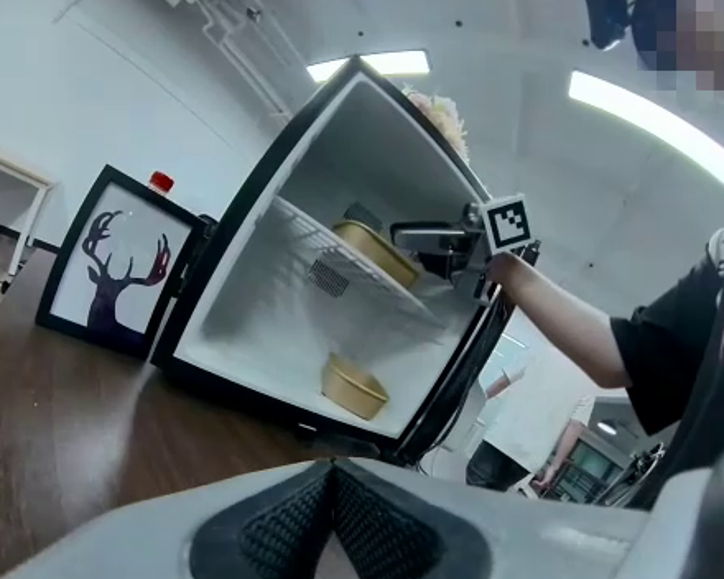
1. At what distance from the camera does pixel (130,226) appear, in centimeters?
It's about 23.3 cm away.
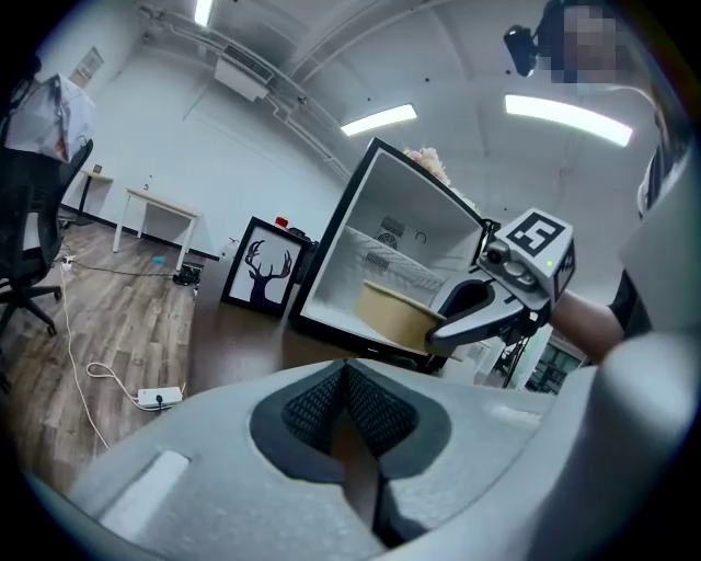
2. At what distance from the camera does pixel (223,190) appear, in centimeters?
It's about 222.8 cm away.
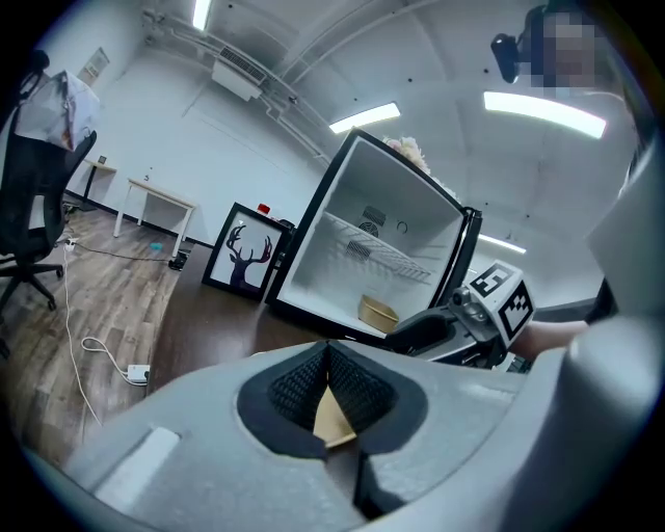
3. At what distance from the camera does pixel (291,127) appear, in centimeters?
It's about 241.7 cm away.
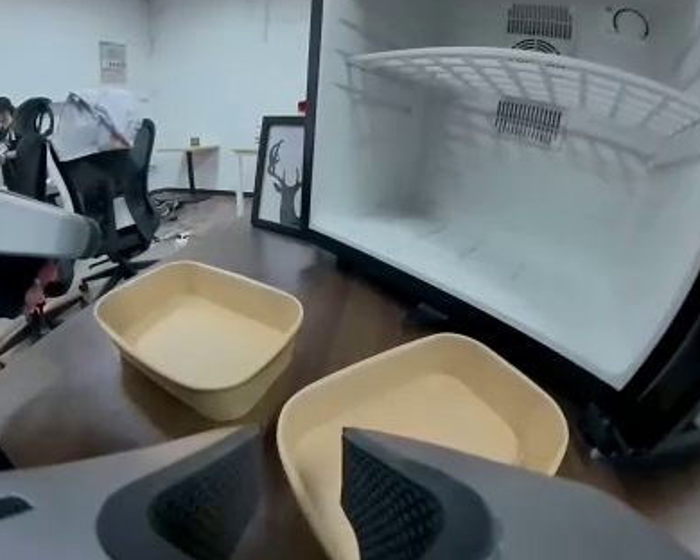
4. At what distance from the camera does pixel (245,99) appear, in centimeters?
It's about 294.3 cm away.
